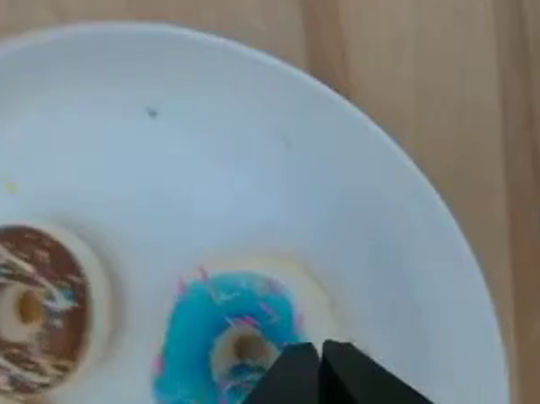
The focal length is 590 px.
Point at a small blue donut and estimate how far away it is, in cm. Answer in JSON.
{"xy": [234, 305], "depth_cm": 14.3}
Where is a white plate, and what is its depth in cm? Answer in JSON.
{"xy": [140, 133], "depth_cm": 16.2}
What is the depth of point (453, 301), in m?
0.138
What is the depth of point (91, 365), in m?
0.161
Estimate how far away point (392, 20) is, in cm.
15.1
